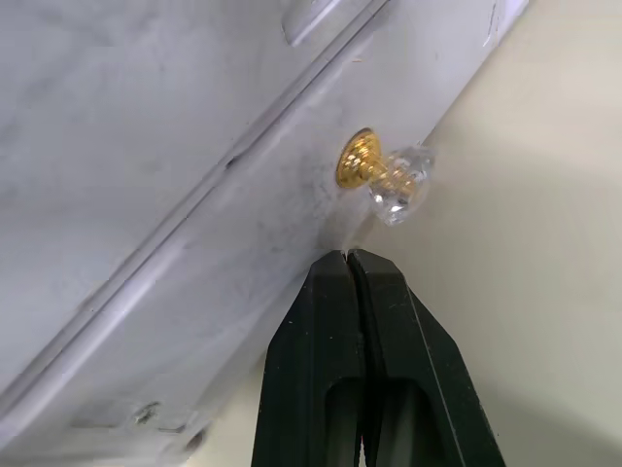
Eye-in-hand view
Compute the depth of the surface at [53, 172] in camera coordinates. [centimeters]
4.2 centimeters.
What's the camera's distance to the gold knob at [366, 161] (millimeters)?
81 millimeters.
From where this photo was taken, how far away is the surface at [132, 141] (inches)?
1.9 inches.
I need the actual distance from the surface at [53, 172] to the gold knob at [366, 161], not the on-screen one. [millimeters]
57 millimeters.
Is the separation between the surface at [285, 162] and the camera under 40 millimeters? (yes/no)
No.
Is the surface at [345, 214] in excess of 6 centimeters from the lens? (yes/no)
Yes.
